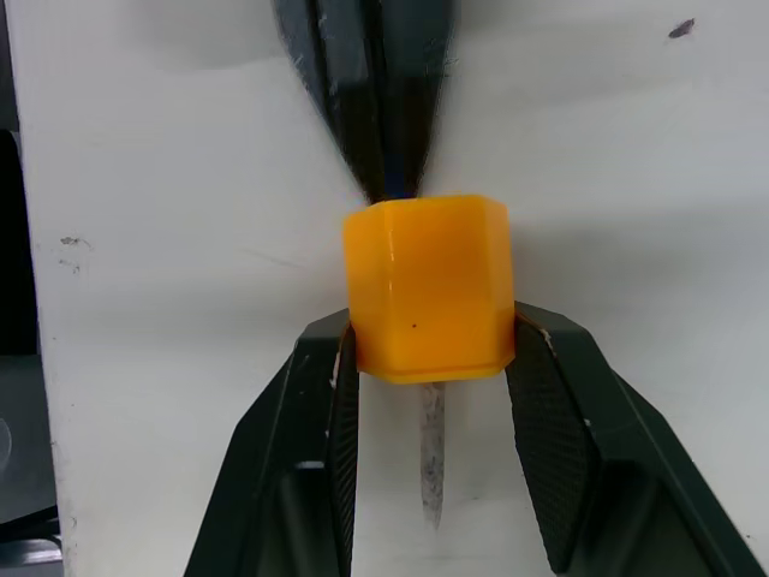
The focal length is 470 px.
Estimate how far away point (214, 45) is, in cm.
11.4
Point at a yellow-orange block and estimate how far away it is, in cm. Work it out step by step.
Pixel: (428, 261)
Opposite edges: (423, 199), (438, 380)
Apparent size = sqrt((438 - 423)**2 + (380 - 199)**2) = 182 px
Real size ~ 3.1 cm
Distance from the camera = focal length * real size / apparent size = 470 * 3.1 / 182 = 8.0 cm
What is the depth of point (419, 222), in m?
0.08
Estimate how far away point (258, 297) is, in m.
0.11
